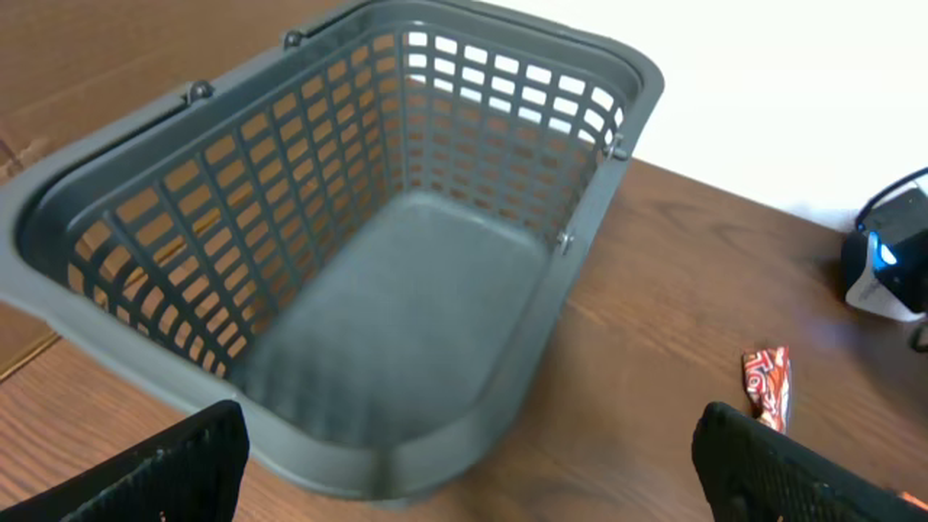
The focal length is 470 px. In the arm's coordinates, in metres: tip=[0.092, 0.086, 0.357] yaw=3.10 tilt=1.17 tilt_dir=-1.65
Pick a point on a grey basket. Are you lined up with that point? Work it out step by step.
Grey basket: at (300, 245)
Where the gripper would land, going straight down: below the picture
Gap right in the picture ≈ -0.154 m
Gap up in the picture ≈ 0.301 m
Picture right, in the arm's axes = (cos(yaw), sin(yaw)) = (cos(3.10), sin(3.10)) = (-0.999, 0.042)
Picture up, in the arm's axes = (-sin(yaw), cos(yaw)) = (-0.042, -0.999)
Move = gap right * picture right + gap up * picture up = -0.154 * (-0.999, 0.042) + 0.301 * (-0.042, -0.999) = (0.141, -0.307) m
Target = tip + move = (0.092, 0.086) + (0.141, -0.307) = (0.233, -0.221) m
Distance to move = sqrt(0.141^2 + (-0.307)^2) = 0.338 m
Lined up (within 0.02 m)? 0.338 >= 0.02, so no
